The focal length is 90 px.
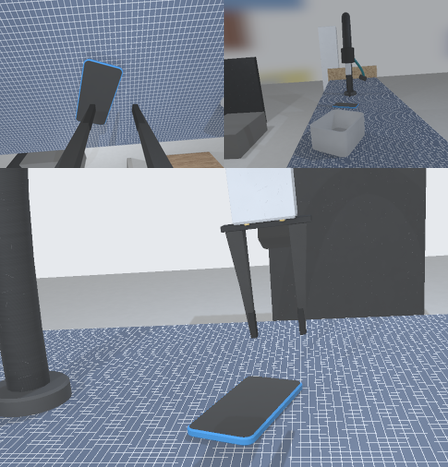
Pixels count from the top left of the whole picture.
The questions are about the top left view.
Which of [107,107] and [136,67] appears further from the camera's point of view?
[107,107]

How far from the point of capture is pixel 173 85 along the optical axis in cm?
17.5

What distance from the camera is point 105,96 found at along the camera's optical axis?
0.17 m

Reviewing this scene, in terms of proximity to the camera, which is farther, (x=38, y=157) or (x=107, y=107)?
(x=38, y=157)

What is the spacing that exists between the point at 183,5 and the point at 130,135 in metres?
0.28

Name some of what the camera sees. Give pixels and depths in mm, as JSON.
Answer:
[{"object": "phone", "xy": [98, 89], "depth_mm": 163}]

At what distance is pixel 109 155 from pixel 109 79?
1.67 meters

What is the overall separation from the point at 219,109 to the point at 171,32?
0.23 m

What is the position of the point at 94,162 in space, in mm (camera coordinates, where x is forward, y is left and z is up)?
(1449, 295, -1300)

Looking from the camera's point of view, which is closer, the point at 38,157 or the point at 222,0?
the point at 222,0

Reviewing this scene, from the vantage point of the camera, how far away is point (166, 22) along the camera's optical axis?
0.13 m

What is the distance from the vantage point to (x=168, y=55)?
149mm

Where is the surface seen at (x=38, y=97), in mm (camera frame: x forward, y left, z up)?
(174, 147, -27)

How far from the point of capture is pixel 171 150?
1.39m

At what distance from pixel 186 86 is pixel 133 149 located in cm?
154.1

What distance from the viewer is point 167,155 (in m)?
1.44

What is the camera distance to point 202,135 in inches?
9.73

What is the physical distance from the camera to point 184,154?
1.44 metres
